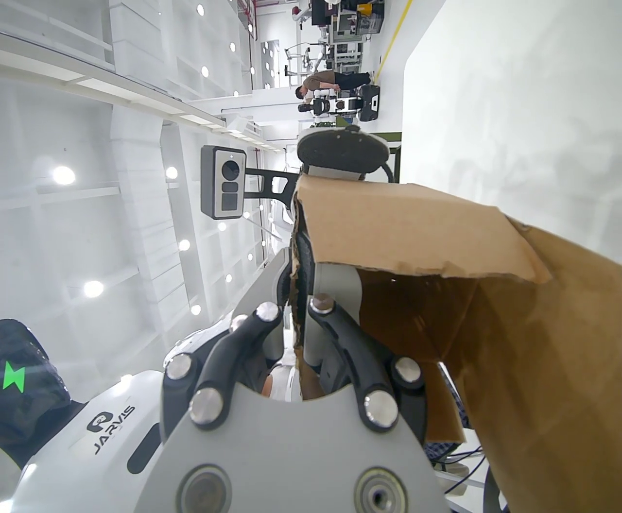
Q1. Work out how far the surface at (73, 349) is from the surface at (159, 5). Reply in plain English.
A1. The estimated distance from the surface at (159, 5) to the surface at (73, 349) is 5.65 metres.

Q2. From the camera's viewpoint, is the surface at (108, 353) closer in than the surface at (286, 93)? Yes or no?
A2. yes

Q3. How far into the scene is the surface at (159, 5), counting from the camera? Reply in plain English.
A3. The distance between the lens and the surface at (159, 5) is 3.45 metres.

Q4. What's the difference between how far the surface at (73, 349) is and how far the surface at (409, 106) is from the camera? Reply in plain English.
A4. Along the optical axis, the surface at (73, 349) is offset behind the surface at (409, 106) by 2.57 metres.

Q5. what is distance of the surface at (210, 212) to the camera
Reply in plain English.
A5. In this image, the depth of the surface at (210, 212) is roughly 0.21 metres.

